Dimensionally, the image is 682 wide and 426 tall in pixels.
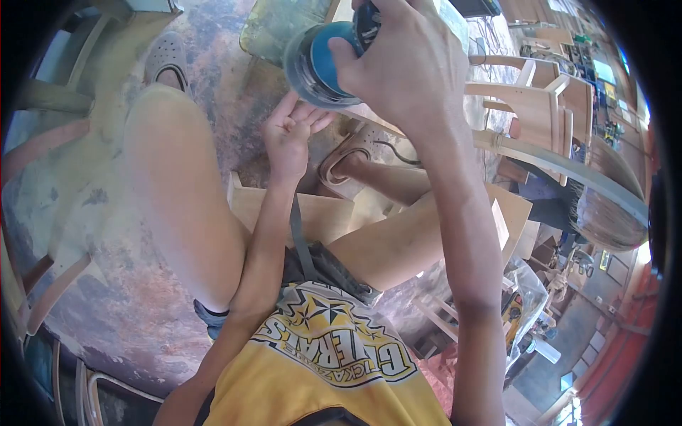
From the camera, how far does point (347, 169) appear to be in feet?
2.095

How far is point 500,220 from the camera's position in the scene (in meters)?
0.528

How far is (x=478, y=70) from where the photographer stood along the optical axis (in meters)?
0.839

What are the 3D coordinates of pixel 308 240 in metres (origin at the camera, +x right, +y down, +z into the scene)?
(-0.058, 0.041, 0.543)

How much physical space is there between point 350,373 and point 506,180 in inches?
75.16

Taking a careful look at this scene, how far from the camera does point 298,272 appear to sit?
40.3 centimetres

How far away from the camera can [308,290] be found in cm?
32.3

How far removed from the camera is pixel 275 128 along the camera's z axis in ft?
0.811

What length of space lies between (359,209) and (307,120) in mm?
584

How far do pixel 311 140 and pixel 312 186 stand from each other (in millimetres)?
146

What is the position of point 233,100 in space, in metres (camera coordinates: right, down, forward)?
(-0.265, -0.331, 0.477)

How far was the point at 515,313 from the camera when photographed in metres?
1.139

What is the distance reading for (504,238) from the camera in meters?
0.628

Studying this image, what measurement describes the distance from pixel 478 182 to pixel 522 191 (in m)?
2.065

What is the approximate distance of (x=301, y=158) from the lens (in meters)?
0.256

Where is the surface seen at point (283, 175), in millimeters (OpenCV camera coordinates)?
(-61, -61, 269)
